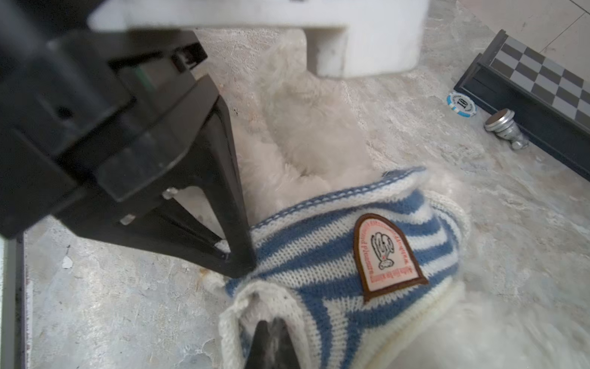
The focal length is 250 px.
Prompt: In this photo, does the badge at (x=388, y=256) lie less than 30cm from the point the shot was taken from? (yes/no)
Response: yes

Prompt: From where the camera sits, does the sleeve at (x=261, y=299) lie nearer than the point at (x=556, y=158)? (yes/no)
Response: yes

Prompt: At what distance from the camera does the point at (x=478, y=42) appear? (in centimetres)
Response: The camera is 47.6cm from the point at (x=478, y=42).

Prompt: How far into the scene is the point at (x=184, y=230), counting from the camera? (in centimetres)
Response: The camera is 11.5cm from the point at (x=184, y=230).

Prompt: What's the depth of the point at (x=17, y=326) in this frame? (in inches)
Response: Its depth is about 5.4in.

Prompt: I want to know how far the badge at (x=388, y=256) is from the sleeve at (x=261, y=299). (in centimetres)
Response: My estimate is 6.4cm.

